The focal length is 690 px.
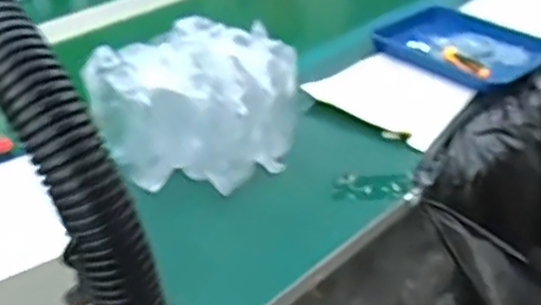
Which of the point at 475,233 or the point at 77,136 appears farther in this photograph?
the point at 475,233

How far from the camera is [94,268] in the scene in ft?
0.854

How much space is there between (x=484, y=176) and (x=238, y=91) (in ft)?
0.933

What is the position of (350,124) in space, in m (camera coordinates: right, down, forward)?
(0.089, -0.031, 0.772)

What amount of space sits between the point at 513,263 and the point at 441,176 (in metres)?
0.109

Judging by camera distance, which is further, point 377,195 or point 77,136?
point 377,195

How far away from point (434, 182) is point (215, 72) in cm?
24.3

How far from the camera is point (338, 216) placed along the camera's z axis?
68.0 cm

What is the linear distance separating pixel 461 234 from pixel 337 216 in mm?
121

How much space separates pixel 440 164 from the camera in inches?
27.68

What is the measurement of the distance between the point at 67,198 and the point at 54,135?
23 millimetres

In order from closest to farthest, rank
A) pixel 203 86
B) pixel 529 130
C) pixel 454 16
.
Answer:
1. pixel 203 86
2. pixel 529 130
3. pixel 454 16

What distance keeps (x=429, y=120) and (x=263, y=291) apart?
1.144 feet

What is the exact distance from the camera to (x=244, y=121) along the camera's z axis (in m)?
0.625

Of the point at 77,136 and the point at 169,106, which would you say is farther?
the point at 169,106

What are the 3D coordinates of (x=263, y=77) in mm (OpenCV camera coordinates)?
(-6, -71, 653)

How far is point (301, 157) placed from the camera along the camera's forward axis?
73.9 cm

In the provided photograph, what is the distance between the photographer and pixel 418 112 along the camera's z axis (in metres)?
0.930

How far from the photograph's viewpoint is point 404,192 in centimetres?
67.8

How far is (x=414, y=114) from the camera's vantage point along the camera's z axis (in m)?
0.939

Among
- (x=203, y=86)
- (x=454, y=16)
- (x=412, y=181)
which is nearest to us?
(x=203, y=86)

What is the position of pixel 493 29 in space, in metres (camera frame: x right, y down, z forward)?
(0.320, -0.176, 0.992)

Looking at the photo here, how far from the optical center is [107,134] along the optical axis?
69.7 cm
